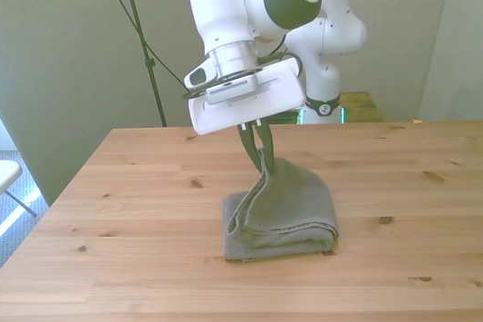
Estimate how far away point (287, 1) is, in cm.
54.7
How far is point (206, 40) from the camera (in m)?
0.58
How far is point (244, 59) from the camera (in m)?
0.57
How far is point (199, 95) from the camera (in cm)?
61.3
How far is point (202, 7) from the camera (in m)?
0.57
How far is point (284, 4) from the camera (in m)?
0.55
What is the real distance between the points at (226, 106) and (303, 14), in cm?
19.2
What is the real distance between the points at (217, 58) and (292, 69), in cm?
12.1
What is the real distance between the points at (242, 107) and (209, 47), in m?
0.11
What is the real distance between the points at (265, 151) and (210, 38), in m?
0.20
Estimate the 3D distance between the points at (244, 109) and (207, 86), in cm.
7.1
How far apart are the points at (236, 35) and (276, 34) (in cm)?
8.3
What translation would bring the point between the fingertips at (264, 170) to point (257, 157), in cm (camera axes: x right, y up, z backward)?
-1.1, 2.3, 1.3
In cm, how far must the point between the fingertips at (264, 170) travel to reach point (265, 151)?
3.8
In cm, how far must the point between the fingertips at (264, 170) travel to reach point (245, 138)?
6.6
